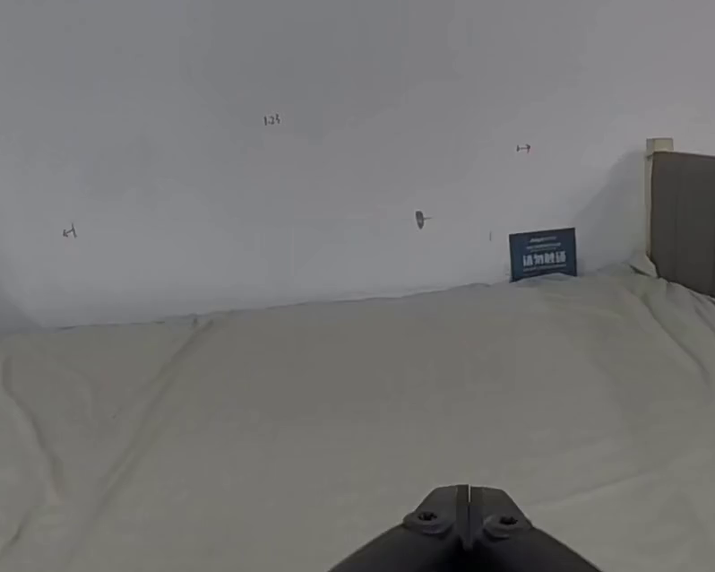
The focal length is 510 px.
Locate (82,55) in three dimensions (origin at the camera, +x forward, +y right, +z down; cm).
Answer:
(118.6, -77.2, -60.2)

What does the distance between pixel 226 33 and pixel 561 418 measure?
113.2 cm

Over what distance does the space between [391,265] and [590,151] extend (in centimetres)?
58.5

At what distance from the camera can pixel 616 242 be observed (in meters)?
1.22

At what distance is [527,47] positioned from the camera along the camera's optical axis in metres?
1.10

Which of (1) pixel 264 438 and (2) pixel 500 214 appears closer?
(1) pixel 264 438

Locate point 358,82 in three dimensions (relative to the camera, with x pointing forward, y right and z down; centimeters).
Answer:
(116.4, -1.0, -48.4)

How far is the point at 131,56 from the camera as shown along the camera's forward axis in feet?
3.87

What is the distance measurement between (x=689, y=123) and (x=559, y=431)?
1031 mm

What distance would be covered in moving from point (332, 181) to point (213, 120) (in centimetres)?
34.2

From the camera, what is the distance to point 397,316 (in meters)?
1.09

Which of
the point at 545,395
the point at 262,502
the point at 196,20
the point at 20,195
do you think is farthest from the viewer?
the point at 20,195

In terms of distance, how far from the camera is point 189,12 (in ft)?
3.74

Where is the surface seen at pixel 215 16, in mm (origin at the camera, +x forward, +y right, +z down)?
(1141, -380, -656)

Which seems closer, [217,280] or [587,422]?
[587,422]

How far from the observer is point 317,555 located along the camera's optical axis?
471 millimetres

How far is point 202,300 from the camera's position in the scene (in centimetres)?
134.2

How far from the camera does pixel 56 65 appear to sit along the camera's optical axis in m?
1.20

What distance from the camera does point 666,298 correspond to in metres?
0.88

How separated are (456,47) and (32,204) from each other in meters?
1.25

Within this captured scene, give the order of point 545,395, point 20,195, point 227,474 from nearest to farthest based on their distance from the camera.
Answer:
point 227,474 < point 545,395 < point 20,195

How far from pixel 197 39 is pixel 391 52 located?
1.615ft

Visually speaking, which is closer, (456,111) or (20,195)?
(456,111)
